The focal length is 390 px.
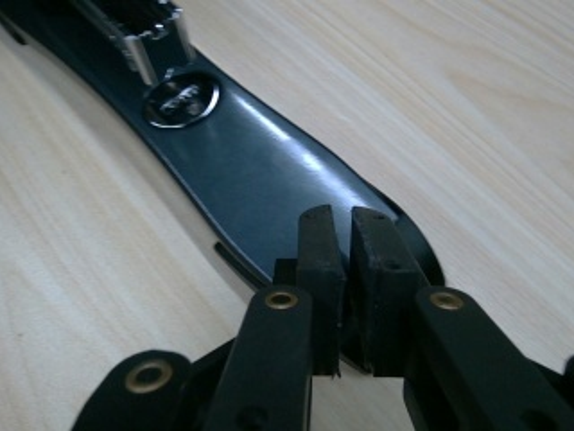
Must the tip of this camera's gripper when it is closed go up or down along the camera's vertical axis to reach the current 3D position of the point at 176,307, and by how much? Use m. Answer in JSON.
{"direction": "down", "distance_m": 0.023}

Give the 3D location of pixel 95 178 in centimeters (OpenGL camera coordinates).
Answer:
(-6.9, 1.3, -14.5)

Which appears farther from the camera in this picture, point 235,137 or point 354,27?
point 354,27

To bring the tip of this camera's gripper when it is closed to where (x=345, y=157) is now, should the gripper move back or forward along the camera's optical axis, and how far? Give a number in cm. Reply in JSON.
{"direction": "forward", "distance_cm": 3.5}

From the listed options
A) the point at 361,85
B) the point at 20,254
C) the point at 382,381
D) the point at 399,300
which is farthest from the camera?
the point at 361,85

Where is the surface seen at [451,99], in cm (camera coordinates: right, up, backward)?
(6.8, 4.8, -15.7)

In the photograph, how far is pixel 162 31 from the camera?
0.369 feet

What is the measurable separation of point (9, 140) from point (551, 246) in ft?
0.662

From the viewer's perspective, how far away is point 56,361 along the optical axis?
119mm

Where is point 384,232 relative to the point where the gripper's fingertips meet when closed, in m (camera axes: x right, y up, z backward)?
(0.006, 0.003, 0.029)

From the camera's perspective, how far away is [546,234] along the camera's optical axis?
0.432 feet

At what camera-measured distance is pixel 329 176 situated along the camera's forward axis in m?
0.126

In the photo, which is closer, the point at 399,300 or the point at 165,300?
the point at 399,300

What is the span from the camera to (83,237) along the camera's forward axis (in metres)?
0.135

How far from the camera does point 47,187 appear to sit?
14.4cm

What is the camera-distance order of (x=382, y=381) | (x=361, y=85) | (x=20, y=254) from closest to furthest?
(x=382, y=381) → (x=20, y=254) → (x=361, y=85)

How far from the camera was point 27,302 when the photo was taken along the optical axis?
4.99 inches

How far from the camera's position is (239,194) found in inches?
4.91

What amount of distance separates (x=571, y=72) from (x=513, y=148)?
0.175 feet

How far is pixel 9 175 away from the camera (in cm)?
14.6

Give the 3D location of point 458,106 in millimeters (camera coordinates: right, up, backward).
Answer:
(70, 44, -156)

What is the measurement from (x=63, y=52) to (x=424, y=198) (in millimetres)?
146

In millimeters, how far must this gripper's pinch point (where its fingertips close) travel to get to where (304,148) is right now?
36

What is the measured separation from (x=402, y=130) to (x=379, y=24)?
0.196 ft

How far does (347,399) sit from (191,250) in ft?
0.222

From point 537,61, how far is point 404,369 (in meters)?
0.161

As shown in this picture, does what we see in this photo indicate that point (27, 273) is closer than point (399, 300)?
No
